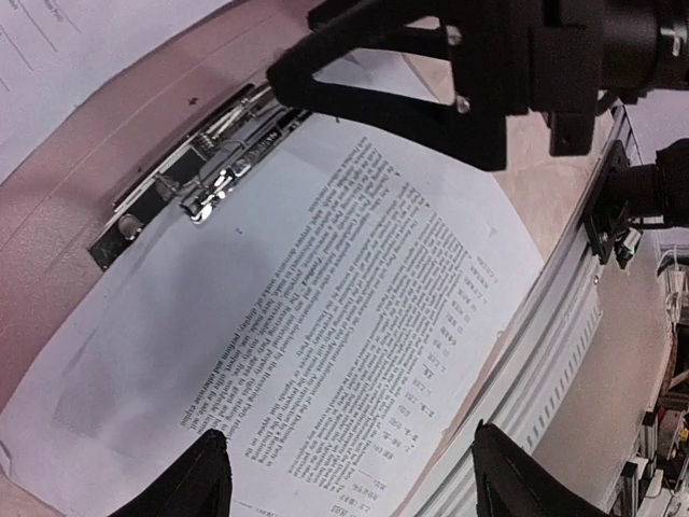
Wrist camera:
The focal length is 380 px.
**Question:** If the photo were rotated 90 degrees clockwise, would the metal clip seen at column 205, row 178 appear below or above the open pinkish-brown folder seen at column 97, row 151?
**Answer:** Below

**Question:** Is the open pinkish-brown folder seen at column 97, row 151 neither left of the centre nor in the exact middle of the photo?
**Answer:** No

